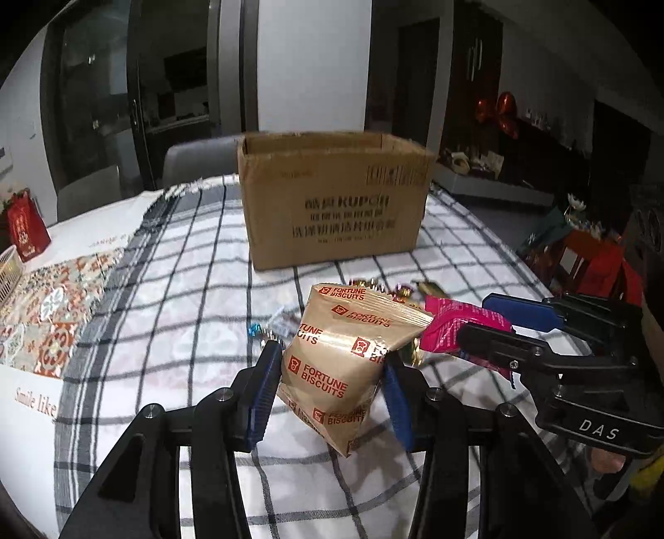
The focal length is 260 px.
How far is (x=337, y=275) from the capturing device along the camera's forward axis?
32.3 centimetres

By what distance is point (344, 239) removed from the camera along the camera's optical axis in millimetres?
319

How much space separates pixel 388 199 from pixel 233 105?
54.12 inches

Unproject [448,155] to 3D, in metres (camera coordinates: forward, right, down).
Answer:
(2.027, 1.142, -1.206)

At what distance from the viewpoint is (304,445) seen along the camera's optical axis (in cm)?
17.2

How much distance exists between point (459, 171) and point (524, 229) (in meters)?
1.000

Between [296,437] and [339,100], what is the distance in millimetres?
1465

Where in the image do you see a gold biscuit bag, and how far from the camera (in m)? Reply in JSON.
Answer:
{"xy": [338, 356], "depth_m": 0.098}

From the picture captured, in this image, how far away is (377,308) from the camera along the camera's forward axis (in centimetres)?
11.1

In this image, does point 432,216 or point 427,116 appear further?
point 427,116

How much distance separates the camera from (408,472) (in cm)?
15.2

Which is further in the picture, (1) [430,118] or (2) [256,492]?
(1) [430,118]

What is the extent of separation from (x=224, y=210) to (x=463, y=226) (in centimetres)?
47.2

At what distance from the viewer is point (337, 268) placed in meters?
0.334

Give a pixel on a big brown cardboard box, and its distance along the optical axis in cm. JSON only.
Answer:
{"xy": [336, 199], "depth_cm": 27.6}

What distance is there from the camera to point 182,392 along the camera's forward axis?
19.4 cm

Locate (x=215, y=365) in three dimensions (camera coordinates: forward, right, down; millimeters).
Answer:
(220, -109, 81)

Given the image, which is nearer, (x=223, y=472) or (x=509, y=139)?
(x=223, y=472)

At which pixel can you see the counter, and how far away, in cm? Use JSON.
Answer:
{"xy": [166, 331], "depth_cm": 24.3}

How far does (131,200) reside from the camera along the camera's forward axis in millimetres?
551
